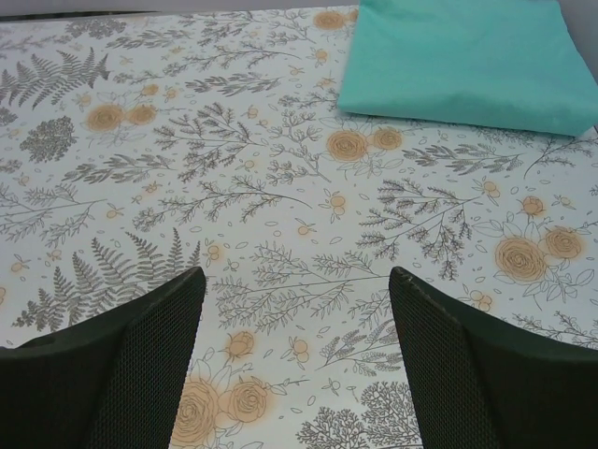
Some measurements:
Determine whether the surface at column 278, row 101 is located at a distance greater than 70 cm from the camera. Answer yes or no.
No

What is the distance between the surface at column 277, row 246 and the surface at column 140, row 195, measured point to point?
Approx. 14.2 cm

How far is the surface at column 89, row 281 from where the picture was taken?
Approx. 30.3 cm

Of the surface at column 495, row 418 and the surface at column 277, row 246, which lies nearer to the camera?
The surface at column 495, row 418

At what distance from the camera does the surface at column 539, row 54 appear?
Approx. 36.7 cm

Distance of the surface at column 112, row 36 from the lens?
Approx. 46.0 cm

